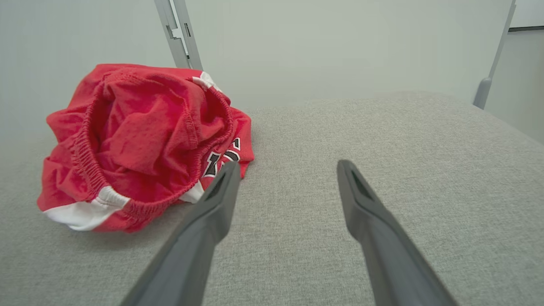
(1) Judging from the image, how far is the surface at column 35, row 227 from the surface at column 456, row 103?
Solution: approx. 0.624 m
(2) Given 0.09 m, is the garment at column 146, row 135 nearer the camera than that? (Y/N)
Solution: N
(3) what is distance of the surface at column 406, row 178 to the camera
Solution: approx. 0.258 m
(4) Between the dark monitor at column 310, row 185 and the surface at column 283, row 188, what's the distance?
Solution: not in the image
